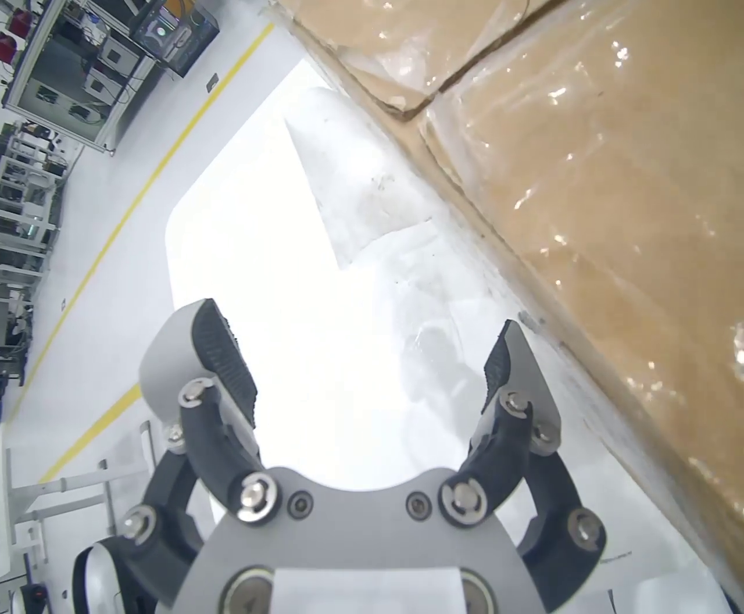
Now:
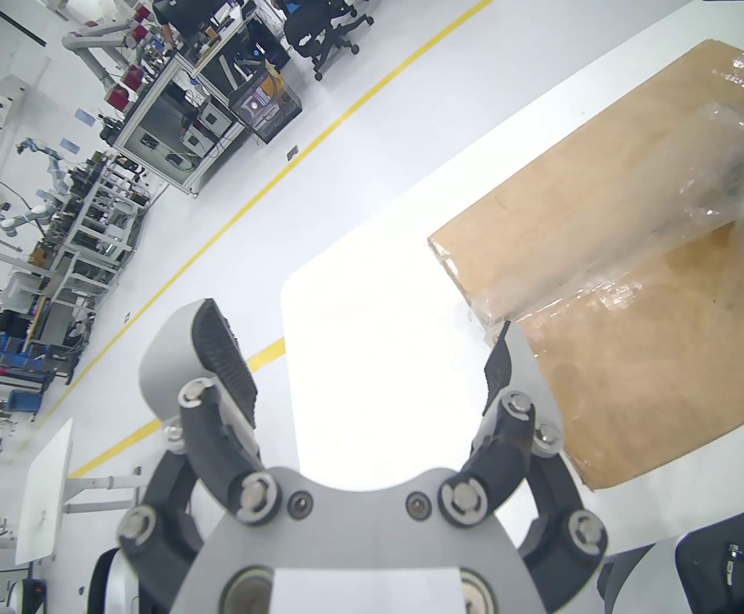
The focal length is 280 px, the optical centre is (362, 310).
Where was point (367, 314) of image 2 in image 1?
[264, 239]
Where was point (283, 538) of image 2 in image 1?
on the gripper
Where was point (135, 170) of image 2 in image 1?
[47, 136]
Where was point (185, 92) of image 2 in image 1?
[81, 30]
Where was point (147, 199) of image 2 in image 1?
[64, 167]
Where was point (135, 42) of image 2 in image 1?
out of view
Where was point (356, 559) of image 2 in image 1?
on the gripper
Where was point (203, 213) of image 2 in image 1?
[123, 171]
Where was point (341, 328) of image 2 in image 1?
[233, 266]
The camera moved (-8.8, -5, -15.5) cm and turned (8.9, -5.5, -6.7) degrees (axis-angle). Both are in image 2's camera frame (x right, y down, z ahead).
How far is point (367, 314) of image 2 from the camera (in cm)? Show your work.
Match in image 1: (264, 239)
Lens distortion: small
With the camera's turn undone = (264, 239) rotated by (-8.9, 5.5, 6.7) degrees = (301, 276)
Parallax in x = 301 - 367 = -66 px
Pixels from centre = 301 - 362 = -61 px
Depth = (focal length * move right - pixels from centre * move ahead) / parallax = (280 * (-8.8) - (-61) * (-15.5)) / (-66) = (-2464 - 945.5) / (-66) = -3409.5 / (-66) = 51.7 cm
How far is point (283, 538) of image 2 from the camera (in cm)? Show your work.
Match in image 1: it moves with the camera, so can't triangulate
Estimated depth ≈ 5.7 cm
